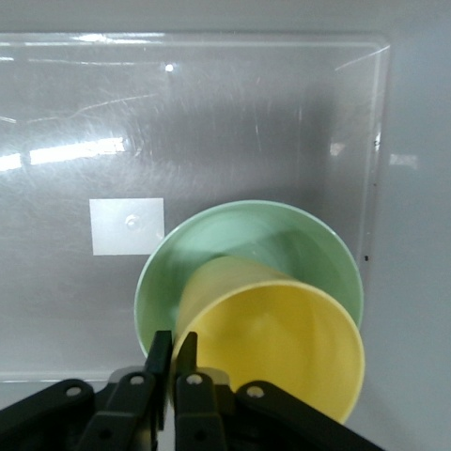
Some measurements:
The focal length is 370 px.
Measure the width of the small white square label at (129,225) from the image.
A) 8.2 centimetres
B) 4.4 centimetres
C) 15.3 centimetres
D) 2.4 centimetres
B
